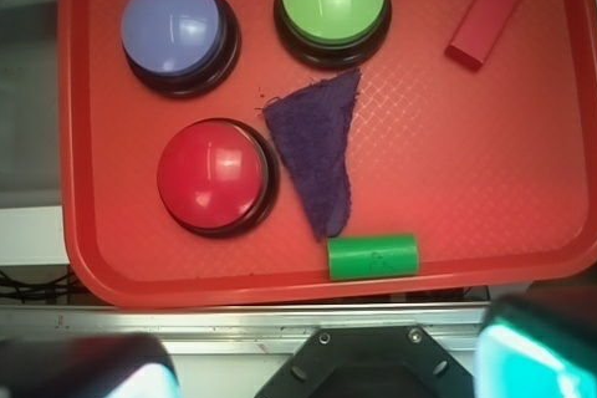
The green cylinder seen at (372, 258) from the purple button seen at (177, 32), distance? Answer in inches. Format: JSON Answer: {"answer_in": 8.0}
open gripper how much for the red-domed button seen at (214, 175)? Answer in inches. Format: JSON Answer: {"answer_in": 3.1}
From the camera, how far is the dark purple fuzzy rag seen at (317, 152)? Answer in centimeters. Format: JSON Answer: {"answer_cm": 28.9}
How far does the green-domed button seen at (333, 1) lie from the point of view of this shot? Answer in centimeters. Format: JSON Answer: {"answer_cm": 27.6}
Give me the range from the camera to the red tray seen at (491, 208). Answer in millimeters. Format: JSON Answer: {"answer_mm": 306}
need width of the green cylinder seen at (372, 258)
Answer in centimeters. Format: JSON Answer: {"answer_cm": 2.8}
